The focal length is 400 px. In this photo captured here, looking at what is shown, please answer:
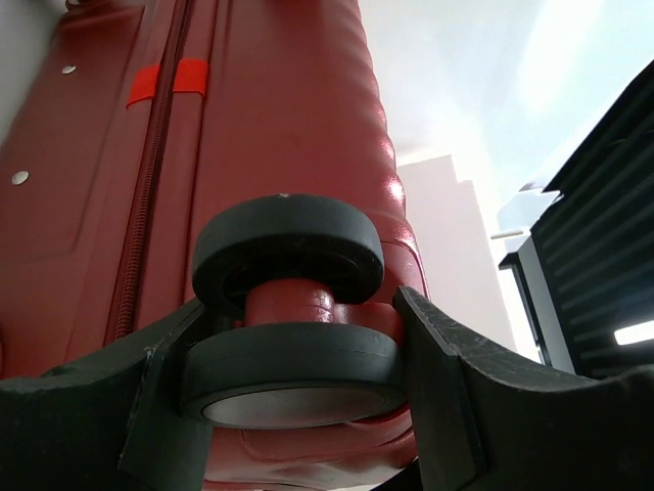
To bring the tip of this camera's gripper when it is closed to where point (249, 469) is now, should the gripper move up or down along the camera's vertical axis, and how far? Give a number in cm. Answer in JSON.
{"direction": "down", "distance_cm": 6.5}

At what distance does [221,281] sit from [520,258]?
4.34m

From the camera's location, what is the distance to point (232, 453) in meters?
0.14

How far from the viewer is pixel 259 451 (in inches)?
5.56

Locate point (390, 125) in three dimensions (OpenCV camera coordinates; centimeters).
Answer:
(14.1, -29.1, 92.1)

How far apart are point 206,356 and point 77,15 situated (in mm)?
374

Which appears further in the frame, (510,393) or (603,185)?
(603,185)

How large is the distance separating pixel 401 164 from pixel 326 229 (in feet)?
3.34

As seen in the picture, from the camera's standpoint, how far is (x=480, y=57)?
776 millimetres

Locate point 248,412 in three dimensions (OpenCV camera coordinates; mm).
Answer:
(-21, 42, 104)

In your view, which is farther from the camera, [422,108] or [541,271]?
[541,271]

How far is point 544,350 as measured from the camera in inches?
147.76

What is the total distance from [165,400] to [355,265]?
57 millimetres

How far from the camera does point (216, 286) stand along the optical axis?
4.32 inches

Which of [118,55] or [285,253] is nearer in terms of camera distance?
[285,253]

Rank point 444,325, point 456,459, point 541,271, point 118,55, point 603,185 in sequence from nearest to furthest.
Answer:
1. point 456,459
2. point 444,325
3. point 118,55
4. point 603,185
5. point 541,271

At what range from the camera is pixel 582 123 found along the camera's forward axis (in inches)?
40.66

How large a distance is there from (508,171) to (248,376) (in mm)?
1288

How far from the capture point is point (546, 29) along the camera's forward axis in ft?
2.41

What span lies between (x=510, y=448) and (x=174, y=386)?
7.2 cm

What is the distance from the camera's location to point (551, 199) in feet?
4.94

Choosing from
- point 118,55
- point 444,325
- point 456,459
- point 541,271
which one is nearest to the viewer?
point 456,459

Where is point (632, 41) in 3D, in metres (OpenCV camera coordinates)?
(0.606, -0.421, 0.795)

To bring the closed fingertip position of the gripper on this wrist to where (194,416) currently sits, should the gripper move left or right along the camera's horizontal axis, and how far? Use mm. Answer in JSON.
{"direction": "left", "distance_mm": 28}

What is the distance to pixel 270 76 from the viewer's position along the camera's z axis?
24.9 cm

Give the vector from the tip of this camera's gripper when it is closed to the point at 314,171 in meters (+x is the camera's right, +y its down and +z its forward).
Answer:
(-0.002, -0.057, 0.057)

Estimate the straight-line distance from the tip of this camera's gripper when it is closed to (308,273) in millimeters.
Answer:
38
